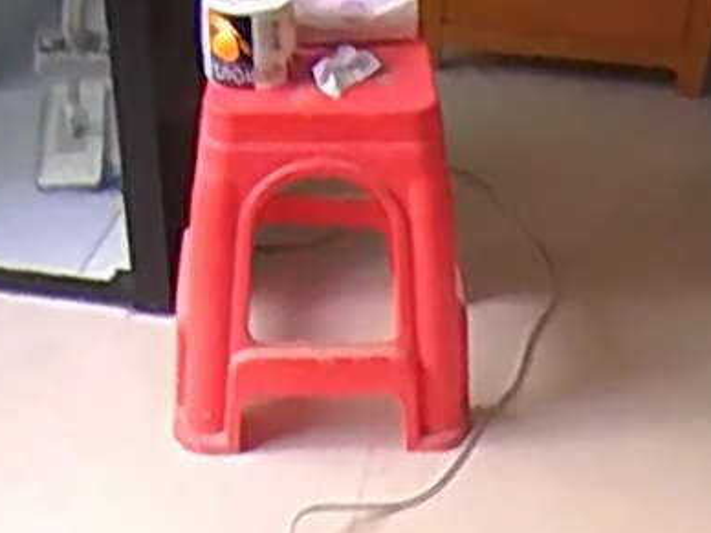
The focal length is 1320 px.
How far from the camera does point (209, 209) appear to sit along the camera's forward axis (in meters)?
1.534

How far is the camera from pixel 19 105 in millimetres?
2181

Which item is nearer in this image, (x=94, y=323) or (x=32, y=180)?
(x=94, y=323)

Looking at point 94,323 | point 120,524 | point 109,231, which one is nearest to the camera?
point 120,524

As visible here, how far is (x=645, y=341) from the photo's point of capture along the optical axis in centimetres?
185.6

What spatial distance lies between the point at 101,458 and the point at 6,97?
35.61 inches

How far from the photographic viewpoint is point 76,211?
2.133m

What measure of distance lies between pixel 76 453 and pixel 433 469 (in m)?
0.431

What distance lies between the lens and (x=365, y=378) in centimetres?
160.6

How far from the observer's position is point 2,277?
1.876m

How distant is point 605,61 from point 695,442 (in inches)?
36.30

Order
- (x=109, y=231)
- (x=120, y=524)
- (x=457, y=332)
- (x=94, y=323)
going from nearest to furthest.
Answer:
(x=120, y=524), (x=457, y=332), (x=94, y=323), (x=109, y=231)

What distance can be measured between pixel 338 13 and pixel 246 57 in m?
0.138

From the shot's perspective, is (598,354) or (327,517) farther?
(598,354)

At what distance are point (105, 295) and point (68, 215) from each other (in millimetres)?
311

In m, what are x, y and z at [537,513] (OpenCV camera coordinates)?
(0.213, 0.290, 1.551)

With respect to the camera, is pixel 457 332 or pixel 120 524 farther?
pixel 457 332

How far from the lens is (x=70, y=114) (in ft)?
6.902

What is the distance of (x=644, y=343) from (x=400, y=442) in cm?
41.9

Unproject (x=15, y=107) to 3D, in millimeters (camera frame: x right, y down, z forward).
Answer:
(-568, -266, 2187)

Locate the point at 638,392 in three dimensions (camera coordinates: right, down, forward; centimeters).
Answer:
(38.3, 17.1, 179.5)

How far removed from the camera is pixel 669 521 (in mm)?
1519

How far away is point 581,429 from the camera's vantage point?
1.707 m
